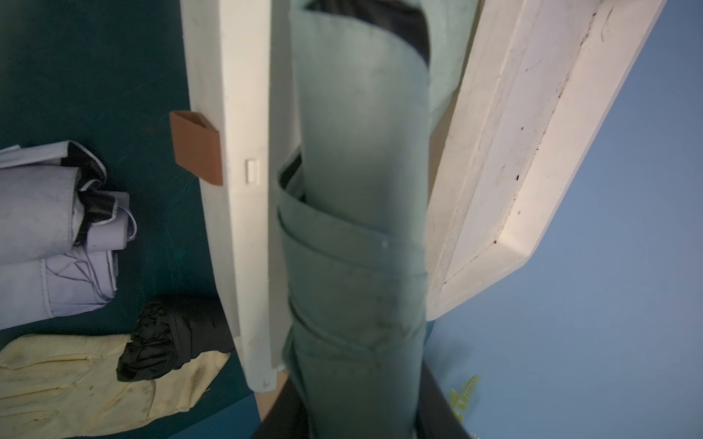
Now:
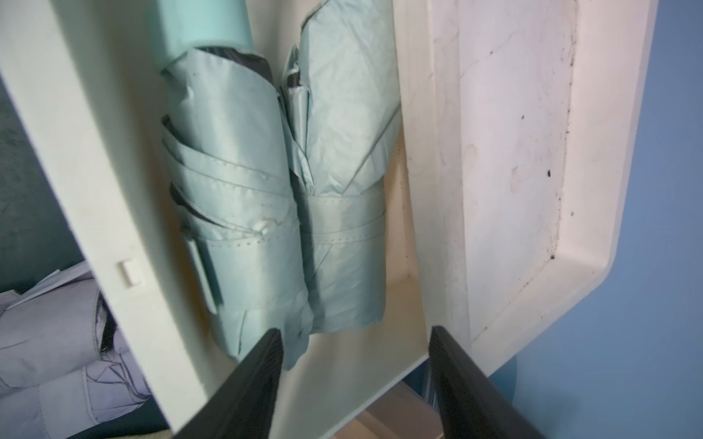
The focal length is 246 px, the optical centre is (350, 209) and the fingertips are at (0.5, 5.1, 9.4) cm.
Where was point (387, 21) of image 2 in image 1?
[473, 14]
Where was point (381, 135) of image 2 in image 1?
[436, 110]
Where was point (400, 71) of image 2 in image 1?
[469, 62]
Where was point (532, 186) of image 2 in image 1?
[506, 184]
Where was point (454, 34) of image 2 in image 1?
[523, 50]
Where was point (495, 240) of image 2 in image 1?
[475, 218]
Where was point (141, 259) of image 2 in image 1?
[263, 161]
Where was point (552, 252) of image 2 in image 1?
[495, 238]
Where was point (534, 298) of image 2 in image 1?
[479, 268]
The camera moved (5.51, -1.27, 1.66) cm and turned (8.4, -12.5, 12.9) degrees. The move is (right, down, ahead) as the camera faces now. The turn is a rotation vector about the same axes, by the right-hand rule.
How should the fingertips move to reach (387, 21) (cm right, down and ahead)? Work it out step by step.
Same point in image 1: (473, 14)
Lens distortion: small
With the camera's turn undone = (473, 14) rotated by (-8.4, 12.5, -12.9) degrees = (484, 21)
Disparity in x = 484 - 387 = 97 px
Pixels from centre = 484 - 350 = 134 px
Depth = (focal length * move right - pixels from centre * move ahead) / disparity = (246 * 5.51 - 134 * 1.66) / 97 = (1355.46 - 222.44) / 97 = 1133.02 / 97 = 11.7 cm
Right of the camera ≈ 1.8 cm
Down from the camera ≈ -8.3 cm
From the fingertips = (right, down, depth) - fingertips = (1.8, -8.3, 11.7) - (0.5, 5.1, 9.4) = (1.3, -13.4, 2.3) cm
Between the fingers? no
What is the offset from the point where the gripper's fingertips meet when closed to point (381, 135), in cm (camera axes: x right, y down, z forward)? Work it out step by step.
Same point in image 1: (436, 110)
Lens distortion: small
With the camera's turn undone = (436, 110) rotated by (-8.4, 12.5, -12.9) degrees = (473, 119)
Disparity in x = 473 - 381 = 92 px
Pixels from centre = 473 - 350 = 123 px
Depth = (focal length * move right - pixels from centre * move ahead) / disparity = (246 * 5.51 - 123 * 1.66) / 92 = (1355.46 - 204.18) / 92 = 1151.28 / 92 = 12.5 cm
Right of the camera ≈ 1.6 cm
Down from the camera ≈ -3.5 cm
From the fingertips = (right, down, depth) - fingertips = (1.6, -3.5, 12.5) - (0.5, 5.1, 9.4) = (1.1, -8.6, 3.1) cm
Between the fingers? no
